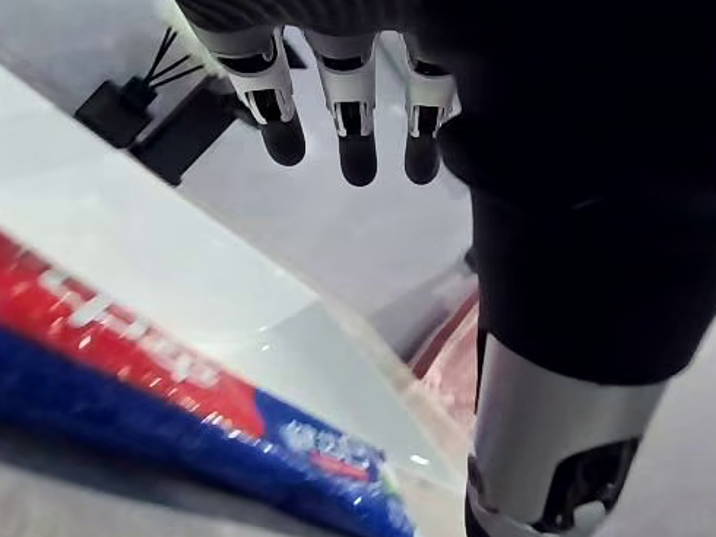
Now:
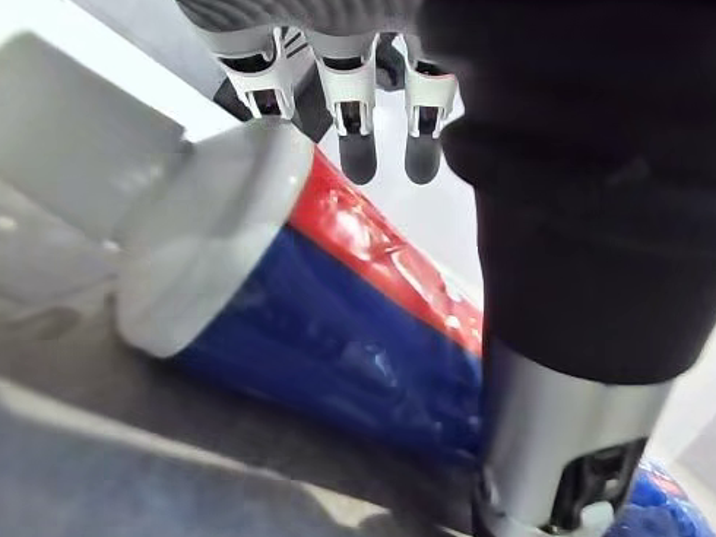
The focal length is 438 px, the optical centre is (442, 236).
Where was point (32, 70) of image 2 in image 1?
out of view
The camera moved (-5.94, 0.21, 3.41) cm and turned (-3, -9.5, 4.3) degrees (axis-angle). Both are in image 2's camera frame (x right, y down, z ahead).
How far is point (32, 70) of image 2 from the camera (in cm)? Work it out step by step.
In image 1: out of view, so can't triangulate
Depth by eye ≈ 6.4 cm
